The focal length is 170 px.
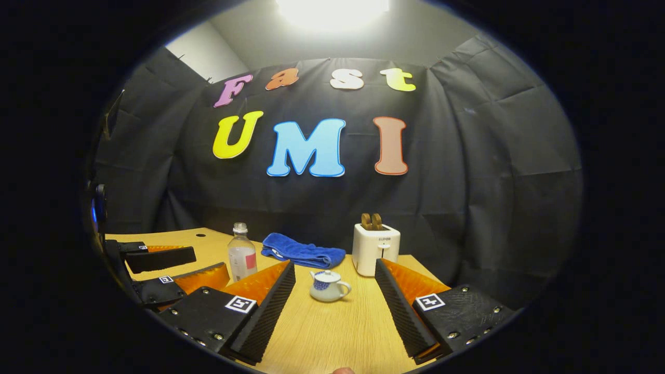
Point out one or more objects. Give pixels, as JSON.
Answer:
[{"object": "pale wooden bench", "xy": [337, 337]}]

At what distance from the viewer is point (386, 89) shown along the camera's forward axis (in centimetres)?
72.2

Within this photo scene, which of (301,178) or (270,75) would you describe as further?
(270,75)

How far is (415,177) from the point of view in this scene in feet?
2.200

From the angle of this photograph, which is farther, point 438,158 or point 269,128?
point 269,128

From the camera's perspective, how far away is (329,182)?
2.254ft

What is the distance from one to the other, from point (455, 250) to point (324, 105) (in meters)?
1.028

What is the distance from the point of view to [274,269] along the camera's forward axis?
12.0 cm

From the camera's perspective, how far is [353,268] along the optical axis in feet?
1.658

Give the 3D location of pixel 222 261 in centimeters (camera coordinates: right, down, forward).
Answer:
(-37.5, 26.8, 42.5)

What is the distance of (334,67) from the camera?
77.3cm

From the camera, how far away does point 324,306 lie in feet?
0.912

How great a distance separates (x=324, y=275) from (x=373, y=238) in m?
0.177

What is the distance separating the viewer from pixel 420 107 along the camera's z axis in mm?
690

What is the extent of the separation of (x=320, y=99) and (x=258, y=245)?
2.848 feet

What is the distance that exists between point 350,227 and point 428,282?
1.983ft

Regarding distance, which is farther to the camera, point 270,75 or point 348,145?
point 270,75

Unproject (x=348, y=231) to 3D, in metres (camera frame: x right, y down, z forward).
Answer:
(0.068, 0.191, 0.681)
